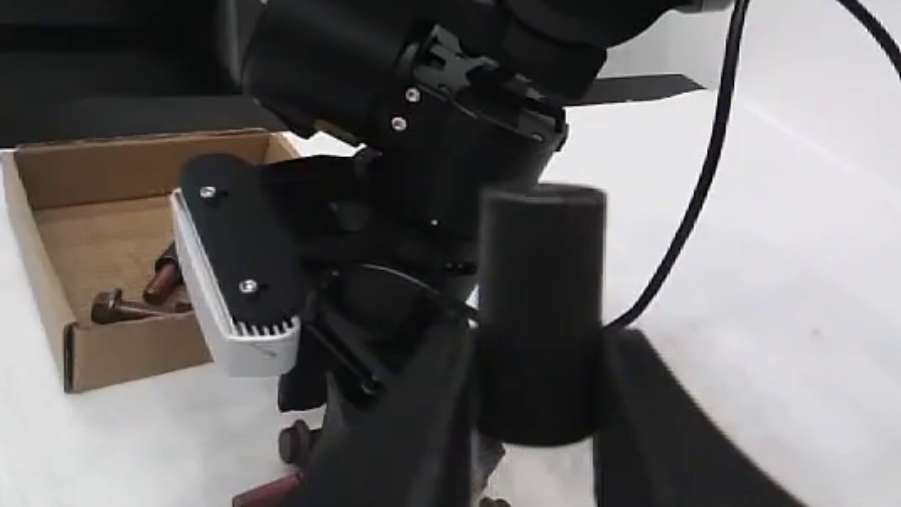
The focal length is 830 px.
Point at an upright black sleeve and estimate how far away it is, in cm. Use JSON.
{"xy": [543, 285], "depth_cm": 11.2}
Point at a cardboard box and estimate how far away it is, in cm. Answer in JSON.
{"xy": [54, 176], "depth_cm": 47.1}
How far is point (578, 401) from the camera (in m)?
0.114
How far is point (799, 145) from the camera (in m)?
0.915
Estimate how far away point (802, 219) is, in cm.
74.3
